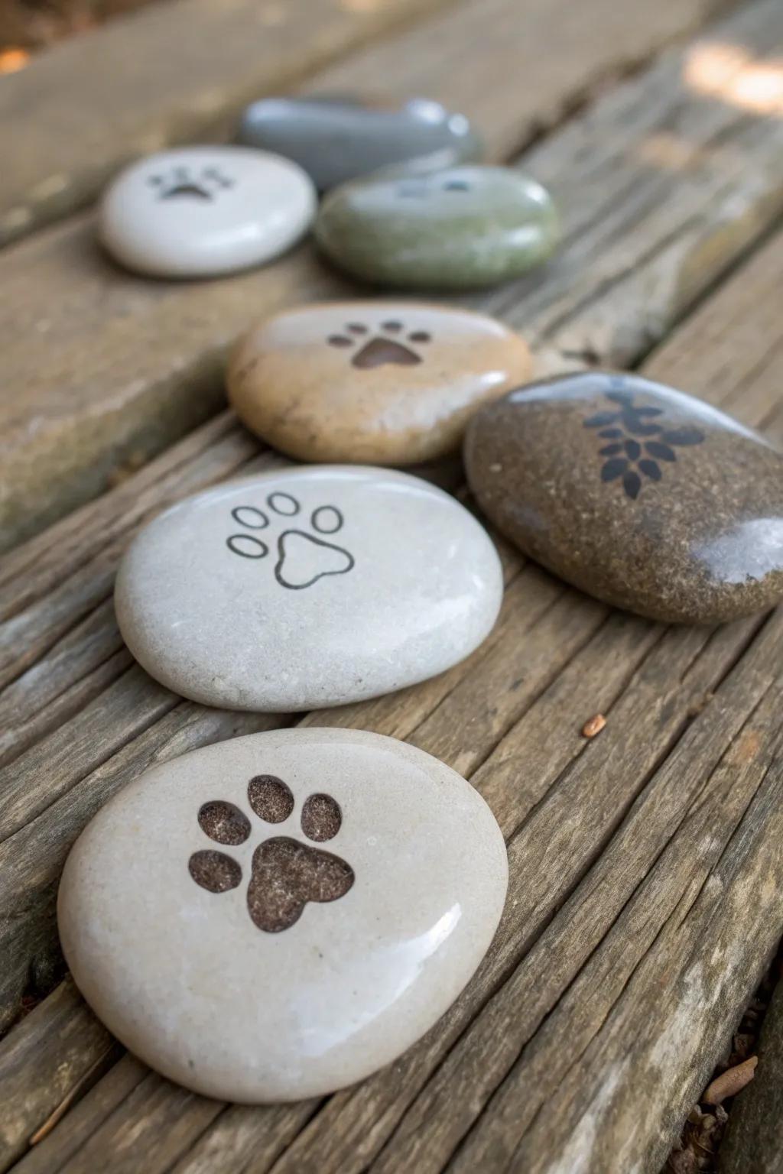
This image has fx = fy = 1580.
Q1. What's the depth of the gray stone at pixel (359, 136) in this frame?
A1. Roughly 41.1 centimeters

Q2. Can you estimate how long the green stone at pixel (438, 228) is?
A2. Roughly 5.6 centimeters

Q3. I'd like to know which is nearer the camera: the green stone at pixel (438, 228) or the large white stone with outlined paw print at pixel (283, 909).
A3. The large white stone with outlined paw print

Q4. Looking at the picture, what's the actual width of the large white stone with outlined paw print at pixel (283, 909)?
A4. Roughly 6.5 centimeters

